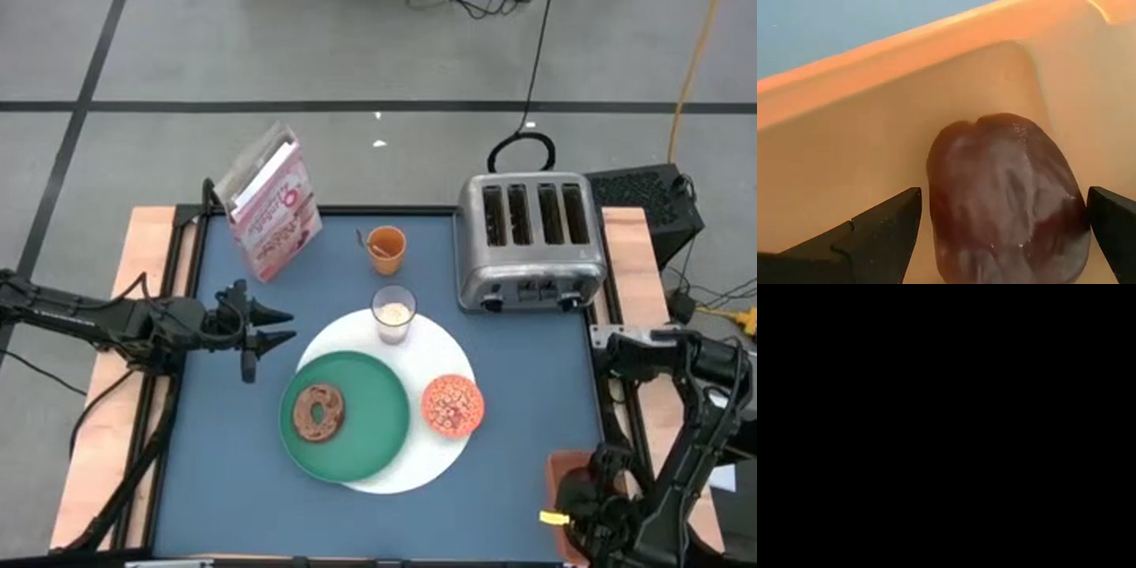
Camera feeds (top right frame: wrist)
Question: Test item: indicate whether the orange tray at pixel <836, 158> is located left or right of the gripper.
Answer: left

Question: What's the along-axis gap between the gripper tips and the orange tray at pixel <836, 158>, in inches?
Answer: about 1.1 inches

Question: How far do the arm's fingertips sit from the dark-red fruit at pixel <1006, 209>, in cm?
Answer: about 1.7 centimetres

